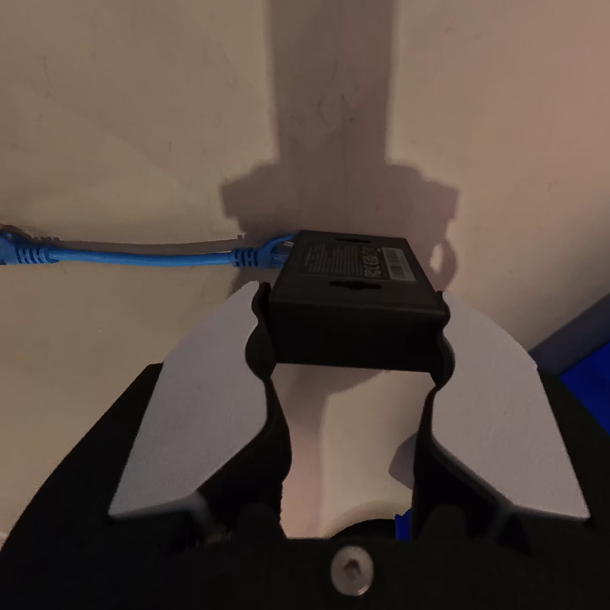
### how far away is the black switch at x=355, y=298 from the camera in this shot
I'd say 10.7 cm.

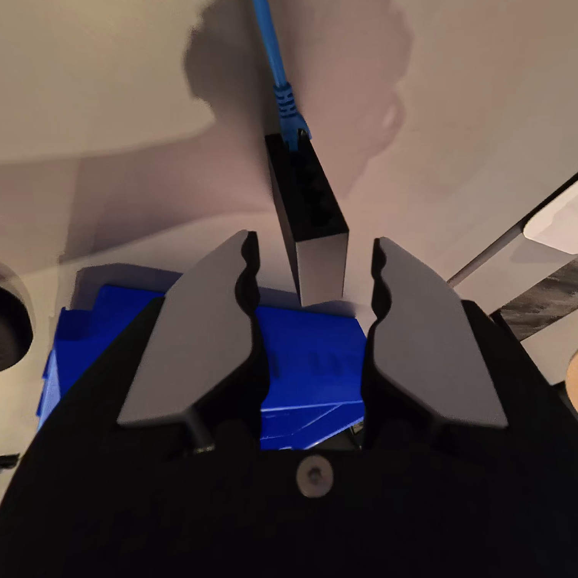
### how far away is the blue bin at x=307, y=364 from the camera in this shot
I'd say 28.9 cm.

